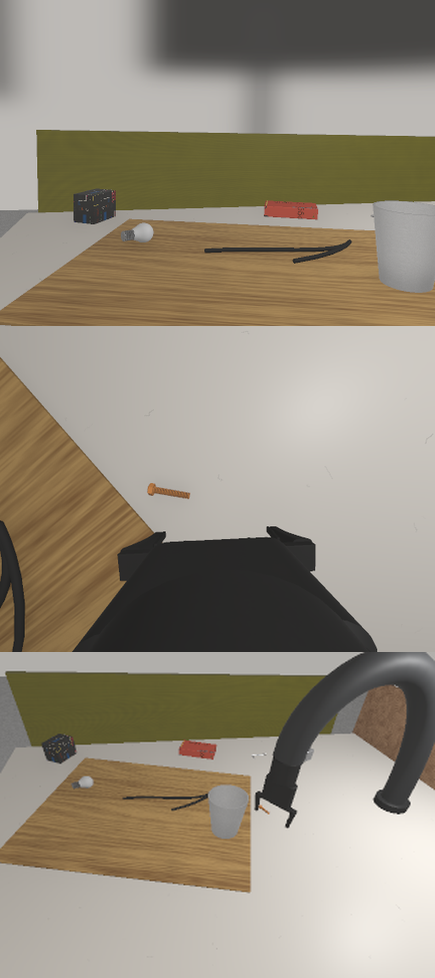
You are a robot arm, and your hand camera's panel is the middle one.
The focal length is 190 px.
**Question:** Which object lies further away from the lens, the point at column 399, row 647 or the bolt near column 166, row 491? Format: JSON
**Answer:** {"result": "point at column 399, row 647"}

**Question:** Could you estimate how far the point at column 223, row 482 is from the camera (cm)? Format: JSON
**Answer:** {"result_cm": 16.5}

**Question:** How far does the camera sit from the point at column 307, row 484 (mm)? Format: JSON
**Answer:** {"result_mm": 166}

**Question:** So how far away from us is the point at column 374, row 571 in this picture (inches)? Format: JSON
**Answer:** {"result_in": 7.0}

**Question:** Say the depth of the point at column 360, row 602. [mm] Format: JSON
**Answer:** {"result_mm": 182}

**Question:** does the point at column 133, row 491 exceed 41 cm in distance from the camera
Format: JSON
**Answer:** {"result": false}

